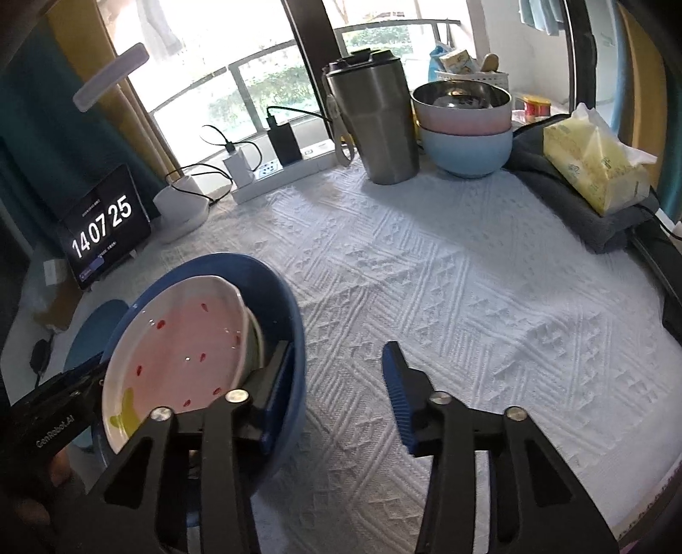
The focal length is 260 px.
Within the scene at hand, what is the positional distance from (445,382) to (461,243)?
125 millimetres

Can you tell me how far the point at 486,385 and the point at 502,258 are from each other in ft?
0.357

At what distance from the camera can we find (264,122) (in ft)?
5.340

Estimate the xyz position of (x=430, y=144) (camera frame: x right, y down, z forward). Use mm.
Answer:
(103, -149, 251)

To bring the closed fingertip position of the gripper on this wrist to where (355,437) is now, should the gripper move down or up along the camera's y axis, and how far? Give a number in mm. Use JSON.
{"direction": "down", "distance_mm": 59}

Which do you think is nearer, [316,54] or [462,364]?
[462,364]

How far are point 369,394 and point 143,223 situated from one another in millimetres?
491

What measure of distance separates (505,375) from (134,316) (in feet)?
0.830

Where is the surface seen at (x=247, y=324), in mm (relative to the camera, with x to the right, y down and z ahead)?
(-40, 21, 112)

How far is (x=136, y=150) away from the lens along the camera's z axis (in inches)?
13.42

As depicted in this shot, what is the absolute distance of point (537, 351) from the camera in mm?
131

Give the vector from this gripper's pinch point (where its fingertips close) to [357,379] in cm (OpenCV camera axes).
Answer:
(1.2, 3.0, 3.4)

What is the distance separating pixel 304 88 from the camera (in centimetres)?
149.2

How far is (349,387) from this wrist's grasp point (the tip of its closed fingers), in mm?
47

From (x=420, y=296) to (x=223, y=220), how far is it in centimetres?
31.3

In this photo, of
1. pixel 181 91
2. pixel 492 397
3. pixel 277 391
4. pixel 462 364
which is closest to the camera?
pixel 277 391

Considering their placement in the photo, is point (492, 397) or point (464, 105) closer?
point (492, 397)

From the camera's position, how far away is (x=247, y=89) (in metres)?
1.416

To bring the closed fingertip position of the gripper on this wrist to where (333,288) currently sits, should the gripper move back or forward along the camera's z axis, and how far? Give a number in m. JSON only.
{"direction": "forward", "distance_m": 0.092}

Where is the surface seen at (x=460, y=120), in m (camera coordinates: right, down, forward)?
(0.120, -0.153, 0.199)

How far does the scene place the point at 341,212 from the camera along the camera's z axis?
29.3 cm

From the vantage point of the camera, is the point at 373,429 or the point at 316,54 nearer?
the point at 373,429

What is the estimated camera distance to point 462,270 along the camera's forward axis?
0.634 feet

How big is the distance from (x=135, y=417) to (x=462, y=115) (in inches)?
14.10

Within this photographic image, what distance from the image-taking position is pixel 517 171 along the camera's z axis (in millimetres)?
246

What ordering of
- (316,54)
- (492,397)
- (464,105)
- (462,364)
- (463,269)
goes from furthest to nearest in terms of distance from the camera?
1. (316,54)
2. (464,105)
3. (463,269)
4. (462,364)
5. (492,397)

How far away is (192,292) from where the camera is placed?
5.72 inches
